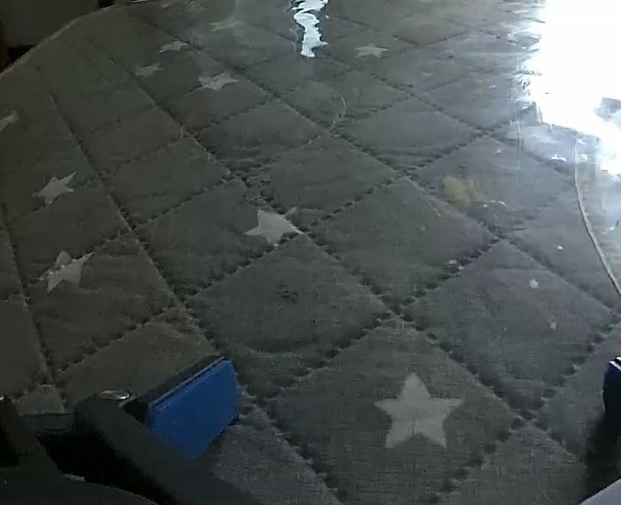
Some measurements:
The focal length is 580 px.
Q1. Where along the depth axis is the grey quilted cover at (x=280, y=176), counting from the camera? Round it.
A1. I'd say 11 in.

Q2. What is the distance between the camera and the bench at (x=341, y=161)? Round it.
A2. About 11 in from the camera.

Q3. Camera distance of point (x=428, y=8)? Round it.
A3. 17 in.

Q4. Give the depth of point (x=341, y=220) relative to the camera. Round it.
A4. Approximately 9 in.

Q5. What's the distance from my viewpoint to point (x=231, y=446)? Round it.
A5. The camera is 6 in from point (x=231, y=446).

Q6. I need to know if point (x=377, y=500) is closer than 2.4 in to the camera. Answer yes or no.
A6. no

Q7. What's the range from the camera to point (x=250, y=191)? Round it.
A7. It's roughly 10 in from the lens.

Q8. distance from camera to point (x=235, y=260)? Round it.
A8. Around 9 in.

